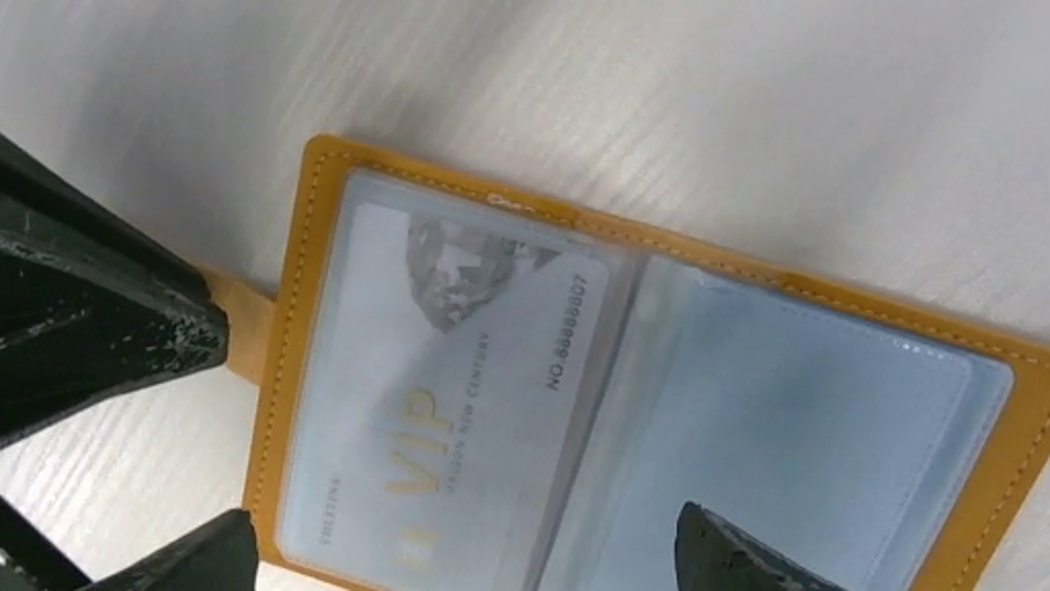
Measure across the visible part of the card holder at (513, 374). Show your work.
True span ≈ 16.3 cm
Edge pixels: (269, 349), (985, 561)
Apparent span = sqrt((985 - 269)^2 + (561 - 349)^2) = 747 px
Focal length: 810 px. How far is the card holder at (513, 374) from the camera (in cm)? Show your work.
Depth = focal length * true span / apparent span = 810 * 16.3 / 747 = 17.7 cm
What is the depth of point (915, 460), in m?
0.157
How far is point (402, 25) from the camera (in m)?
0.165
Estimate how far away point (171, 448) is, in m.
0.213
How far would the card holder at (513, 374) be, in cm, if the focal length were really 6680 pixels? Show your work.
Depth = focal length * true span / apparent span = 6680 * 16.3 / 747 = 145.8 cm
